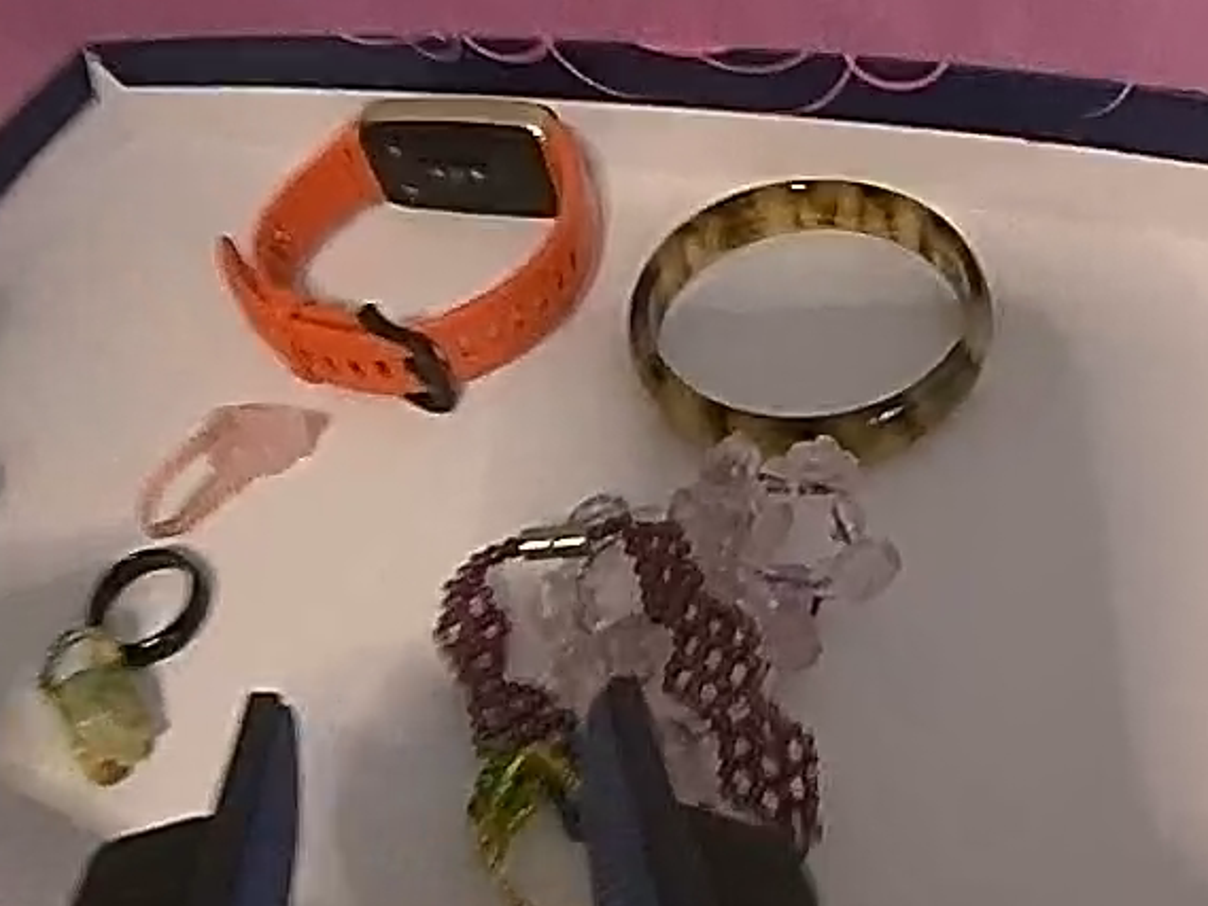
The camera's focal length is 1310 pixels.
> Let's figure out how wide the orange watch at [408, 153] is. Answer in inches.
3 inches
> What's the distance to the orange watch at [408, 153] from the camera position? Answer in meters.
0.26 meters
